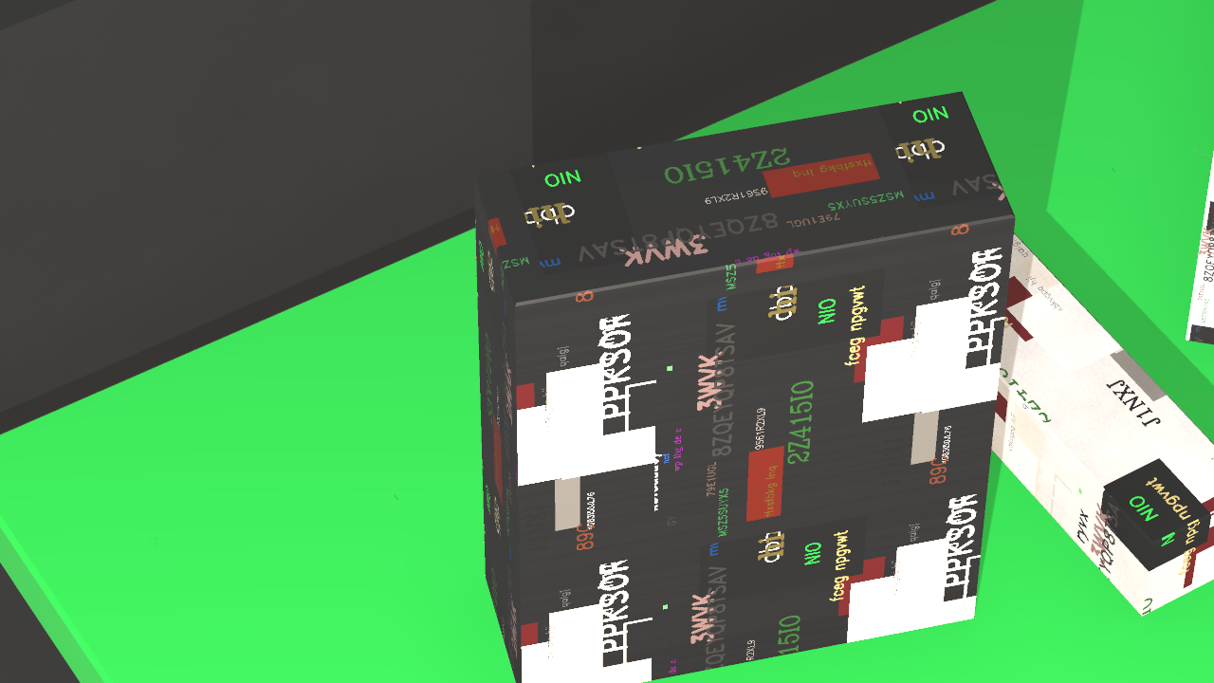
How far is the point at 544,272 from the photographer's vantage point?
1.367 meters

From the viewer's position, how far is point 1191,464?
1530mm

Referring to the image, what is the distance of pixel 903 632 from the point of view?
5.024 ft

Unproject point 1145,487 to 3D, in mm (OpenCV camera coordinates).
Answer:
(186, 50, 1523)

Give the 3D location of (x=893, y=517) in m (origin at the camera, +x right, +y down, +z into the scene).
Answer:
(0.096, 0.059, 1.482)

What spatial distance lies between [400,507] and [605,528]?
0.460 feet

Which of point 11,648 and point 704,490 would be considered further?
point 11,648

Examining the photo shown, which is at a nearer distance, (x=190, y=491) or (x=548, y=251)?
(x=548, y=251)

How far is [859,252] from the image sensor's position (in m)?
1.379

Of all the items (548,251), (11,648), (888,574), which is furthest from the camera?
(11,648)

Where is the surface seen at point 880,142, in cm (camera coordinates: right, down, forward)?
(8.7, -6.3, 140.5)

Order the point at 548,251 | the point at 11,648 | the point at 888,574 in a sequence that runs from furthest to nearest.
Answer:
the point at 11,648
the point at 888,574
the point at 548,251

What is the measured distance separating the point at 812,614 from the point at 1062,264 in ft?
0.689

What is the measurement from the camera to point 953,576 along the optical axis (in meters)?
1.514

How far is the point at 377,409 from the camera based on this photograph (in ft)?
5.248

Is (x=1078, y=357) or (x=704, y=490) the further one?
(x=1078, y=357)

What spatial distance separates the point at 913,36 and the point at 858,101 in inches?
1.72

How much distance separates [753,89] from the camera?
1.748 m

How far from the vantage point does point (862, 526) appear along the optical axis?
1.481 m

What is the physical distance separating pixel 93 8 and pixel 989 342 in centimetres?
33.4

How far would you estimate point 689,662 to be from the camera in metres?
1.514

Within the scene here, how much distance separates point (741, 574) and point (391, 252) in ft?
0.883

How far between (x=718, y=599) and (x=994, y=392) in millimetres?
123
